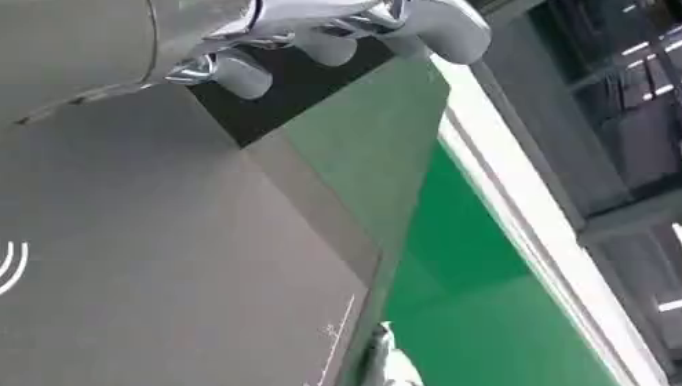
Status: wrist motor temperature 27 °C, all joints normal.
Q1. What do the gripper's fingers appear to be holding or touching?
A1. A large grey object with a dark edge

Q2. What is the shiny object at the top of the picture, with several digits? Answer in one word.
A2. Hand

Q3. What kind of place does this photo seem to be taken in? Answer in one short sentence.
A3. It looks like an indoor industrial space with bright strip lights.

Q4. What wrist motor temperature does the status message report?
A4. 27 °C

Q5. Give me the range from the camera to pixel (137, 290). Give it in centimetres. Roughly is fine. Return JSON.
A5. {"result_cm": 32}

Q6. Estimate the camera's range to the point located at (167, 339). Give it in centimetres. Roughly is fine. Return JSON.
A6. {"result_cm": 32}

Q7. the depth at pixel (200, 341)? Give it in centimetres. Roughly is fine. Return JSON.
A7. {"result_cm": 34}

